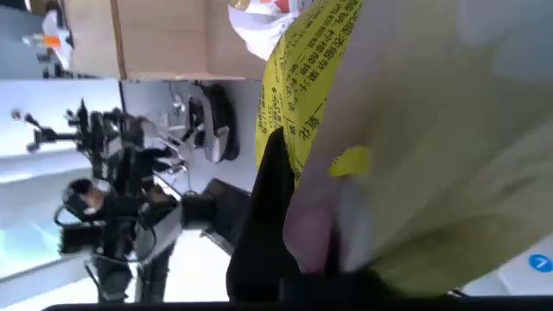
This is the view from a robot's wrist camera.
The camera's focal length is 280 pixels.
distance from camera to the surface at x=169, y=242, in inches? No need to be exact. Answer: Maybe 23in.
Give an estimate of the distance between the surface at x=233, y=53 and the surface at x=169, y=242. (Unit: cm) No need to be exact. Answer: Close to 51cm.
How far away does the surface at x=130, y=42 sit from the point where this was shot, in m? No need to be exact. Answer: It's 0.76m away.
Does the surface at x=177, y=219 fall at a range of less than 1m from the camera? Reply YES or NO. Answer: YES
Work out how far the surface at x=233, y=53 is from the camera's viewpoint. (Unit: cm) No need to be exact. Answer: I'd estimate 77cm.
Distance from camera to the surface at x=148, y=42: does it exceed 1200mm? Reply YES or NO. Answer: NO
